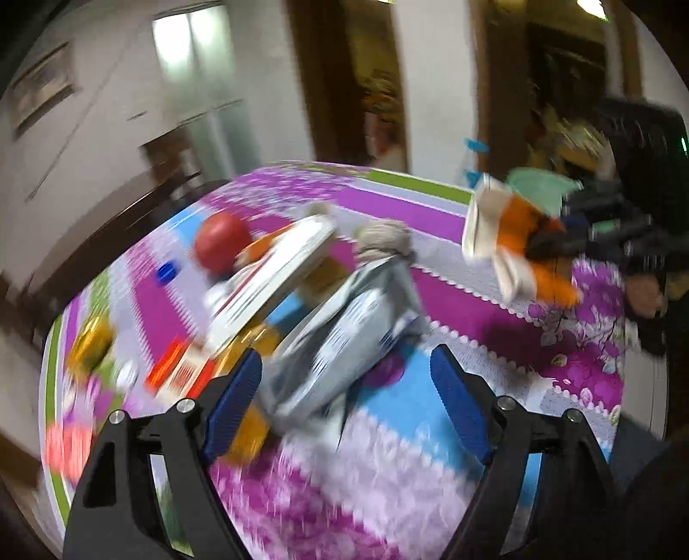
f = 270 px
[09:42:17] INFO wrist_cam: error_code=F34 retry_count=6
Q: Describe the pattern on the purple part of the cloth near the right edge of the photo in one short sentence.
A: It has a pale floral pattern on purple.
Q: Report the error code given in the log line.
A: Error code F34
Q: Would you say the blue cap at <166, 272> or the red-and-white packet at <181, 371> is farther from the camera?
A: the blue cap
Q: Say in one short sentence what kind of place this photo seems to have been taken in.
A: It seems to be an indoor room with pale walls and open doorways.
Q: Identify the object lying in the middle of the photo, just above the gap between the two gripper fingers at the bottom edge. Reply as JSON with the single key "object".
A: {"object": "crumpled silver-grey bag"}
